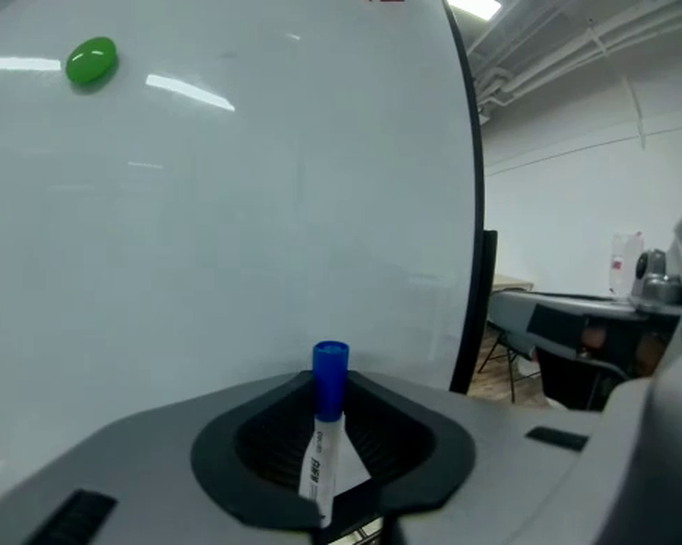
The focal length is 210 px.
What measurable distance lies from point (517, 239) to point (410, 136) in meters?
3.051

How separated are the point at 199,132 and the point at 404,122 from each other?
15.1cm

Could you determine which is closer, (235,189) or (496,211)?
(235,189)

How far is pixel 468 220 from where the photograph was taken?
21.3 centimetres

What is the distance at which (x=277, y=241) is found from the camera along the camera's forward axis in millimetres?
127

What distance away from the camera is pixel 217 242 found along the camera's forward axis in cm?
11.7

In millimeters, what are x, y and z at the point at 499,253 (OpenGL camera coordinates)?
(2206, 254, -2563)

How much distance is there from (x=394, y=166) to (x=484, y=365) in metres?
2.241

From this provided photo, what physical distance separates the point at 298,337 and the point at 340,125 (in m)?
0.149

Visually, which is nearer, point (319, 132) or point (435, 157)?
point (319, 132)

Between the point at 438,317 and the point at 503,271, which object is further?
the point at 503,271

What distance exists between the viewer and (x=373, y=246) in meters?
0.150

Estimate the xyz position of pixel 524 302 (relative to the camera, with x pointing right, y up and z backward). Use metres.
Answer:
(1.608, -0.266, -1.523)

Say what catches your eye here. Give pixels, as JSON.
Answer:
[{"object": "whiteboard marker", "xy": [323, 440]}]

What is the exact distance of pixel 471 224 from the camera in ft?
0.713

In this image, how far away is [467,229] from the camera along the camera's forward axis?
0.701ft

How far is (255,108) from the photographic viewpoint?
10.6cm

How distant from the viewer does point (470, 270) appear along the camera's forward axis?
22.8 cm
